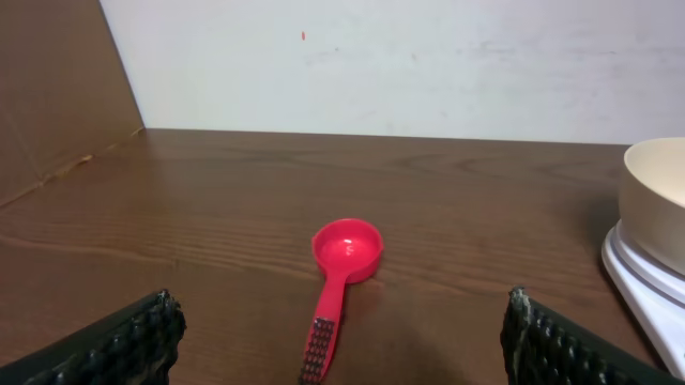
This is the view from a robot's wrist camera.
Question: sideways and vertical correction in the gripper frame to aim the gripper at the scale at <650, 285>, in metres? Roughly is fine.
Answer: Right 0.24 metres and down 0.11 metres.

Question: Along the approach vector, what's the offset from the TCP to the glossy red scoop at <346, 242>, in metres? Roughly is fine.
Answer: 0.22 metres.

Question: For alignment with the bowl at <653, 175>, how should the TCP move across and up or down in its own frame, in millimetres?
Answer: Right 292 millimetres and down 56 millimetres.

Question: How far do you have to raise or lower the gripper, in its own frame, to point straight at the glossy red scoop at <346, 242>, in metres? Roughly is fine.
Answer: Down 0.12 metres.

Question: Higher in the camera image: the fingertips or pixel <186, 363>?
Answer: The fingertips.

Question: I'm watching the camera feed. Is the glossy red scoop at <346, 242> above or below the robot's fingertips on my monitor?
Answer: Above.

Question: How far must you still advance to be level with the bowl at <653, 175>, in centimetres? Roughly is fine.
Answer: 23 centimetres.

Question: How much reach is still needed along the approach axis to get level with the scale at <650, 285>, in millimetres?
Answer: 142 millimetres.

